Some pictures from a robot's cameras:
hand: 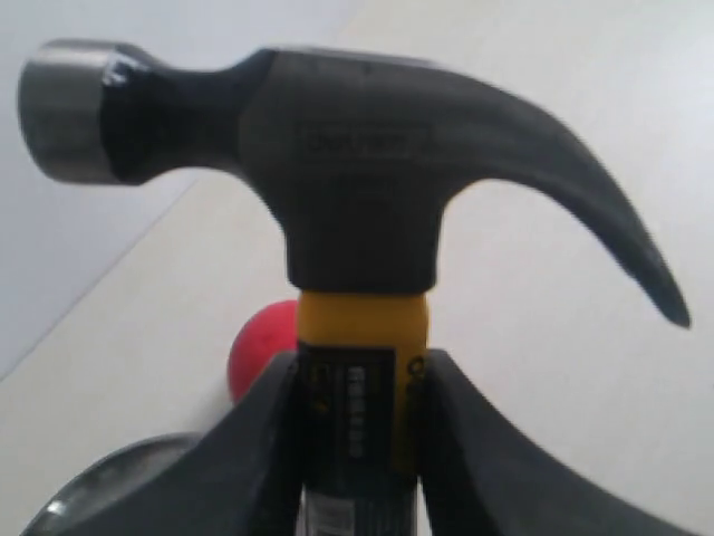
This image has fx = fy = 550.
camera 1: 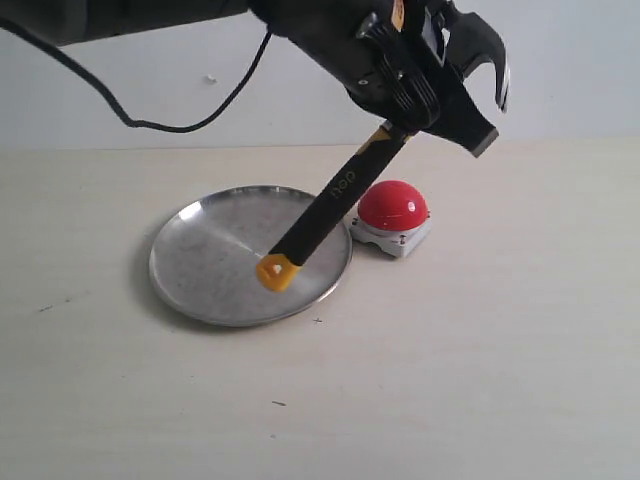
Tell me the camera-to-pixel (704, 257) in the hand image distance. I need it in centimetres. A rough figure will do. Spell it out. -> Thirty-eight centimetres.
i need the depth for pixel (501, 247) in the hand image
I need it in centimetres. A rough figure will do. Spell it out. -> Forty-two centimetres.
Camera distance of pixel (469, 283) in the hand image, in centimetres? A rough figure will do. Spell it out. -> Forty-one centimetres.
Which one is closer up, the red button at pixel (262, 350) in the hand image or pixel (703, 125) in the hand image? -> The red button at pixel (262, 350) in the hand image.
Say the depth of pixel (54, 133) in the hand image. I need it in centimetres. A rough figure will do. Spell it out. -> Eight centimetres.
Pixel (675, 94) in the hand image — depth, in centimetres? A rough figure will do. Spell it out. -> Forty-five centimetres.
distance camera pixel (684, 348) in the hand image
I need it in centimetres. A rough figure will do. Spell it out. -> Thirty-five centimetres.
